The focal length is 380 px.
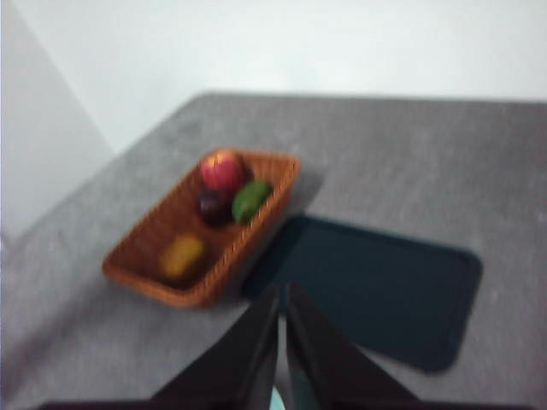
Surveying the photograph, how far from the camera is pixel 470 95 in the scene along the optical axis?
2.293ft

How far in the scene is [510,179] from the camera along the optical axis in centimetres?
53.6

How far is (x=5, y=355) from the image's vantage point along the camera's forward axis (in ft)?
1.776

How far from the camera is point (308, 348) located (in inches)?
3.29

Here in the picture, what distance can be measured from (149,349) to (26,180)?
1142mm

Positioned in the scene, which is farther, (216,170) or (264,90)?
(264,90)

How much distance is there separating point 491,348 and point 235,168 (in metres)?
0.417

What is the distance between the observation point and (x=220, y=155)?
63.4 centimetres

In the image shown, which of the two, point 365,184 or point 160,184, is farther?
point 160,184

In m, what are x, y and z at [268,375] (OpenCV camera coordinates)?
(-0.003, 0.044, 0.100)

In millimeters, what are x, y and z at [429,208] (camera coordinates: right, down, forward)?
(207, 7, 536)

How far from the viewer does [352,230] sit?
0.536 metres

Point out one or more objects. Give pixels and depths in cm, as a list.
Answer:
- orange-brown fruit (181,254): 52.5 cm
- basket (146,272): 57.3 cm

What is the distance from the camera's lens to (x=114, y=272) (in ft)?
1.698

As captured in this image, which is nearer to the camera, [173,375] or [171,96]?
[173,375]

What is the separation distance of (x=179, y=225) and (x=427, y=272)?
0.375 metres

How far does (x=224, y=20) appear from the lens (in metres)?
0.851

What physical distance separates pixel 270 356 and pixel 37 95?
147.1cm
